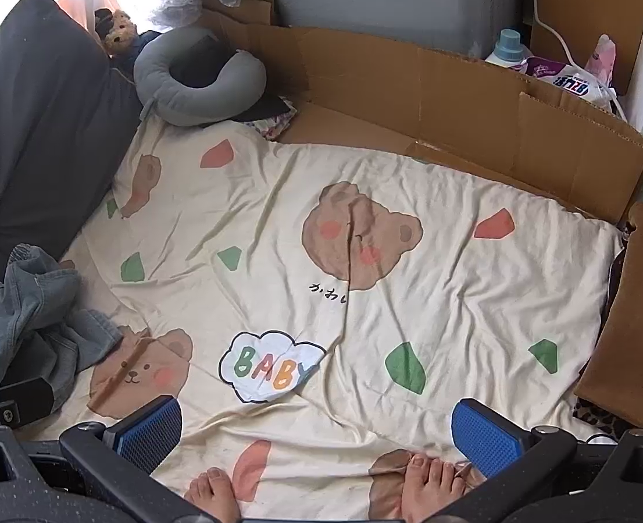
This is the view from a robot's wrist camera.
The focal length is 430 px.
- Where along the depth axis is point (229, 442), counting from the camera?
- 582 mm
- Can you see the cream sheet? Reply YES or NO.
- YES
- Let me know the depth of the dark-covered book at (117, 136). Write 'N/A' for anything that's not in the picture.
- N/A
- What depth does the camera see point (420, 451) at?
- 531 mm
